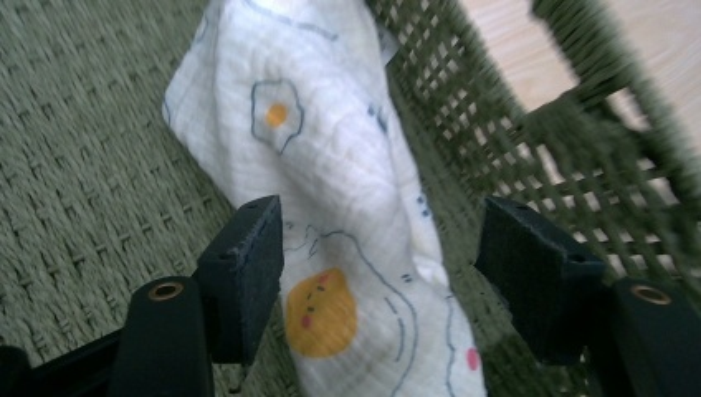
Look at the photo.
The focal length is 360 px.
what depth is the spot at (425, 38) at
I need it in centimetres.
17.7 centimetres.
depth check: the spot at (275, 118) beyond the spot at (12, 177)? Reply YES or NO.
NO.
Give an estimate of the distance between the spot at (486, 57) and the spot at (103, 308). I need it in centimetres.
20.3 centimetres.
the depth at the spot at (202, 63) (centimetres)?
16.5 centimetres.
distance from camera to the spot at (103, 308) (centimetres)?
16.3 centimetres.
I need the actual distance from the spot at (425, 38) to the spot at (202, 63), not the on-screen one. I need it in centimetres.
10.7 centimetres.
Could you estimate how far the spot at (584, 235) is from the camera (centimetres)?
14.4 centimetres.
